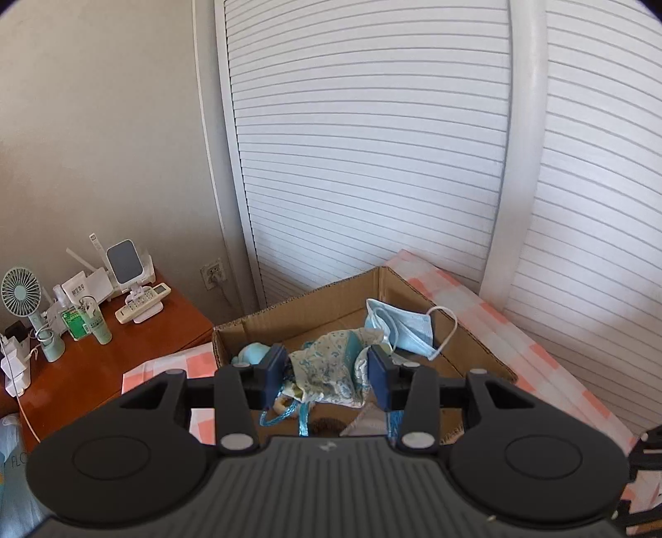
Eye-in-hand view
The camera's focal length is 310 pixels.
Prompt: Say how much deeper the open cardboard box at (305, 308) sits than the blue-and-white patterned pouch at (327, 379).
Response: 27.2 cm

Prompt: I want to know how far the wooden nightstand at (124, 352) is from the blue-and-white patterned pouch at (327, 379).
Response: 53.2 cm

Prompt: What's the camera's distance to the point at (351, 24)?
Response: 41.8 cm

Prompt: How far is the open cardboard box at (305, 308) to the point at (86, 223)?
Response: 65.2 cm

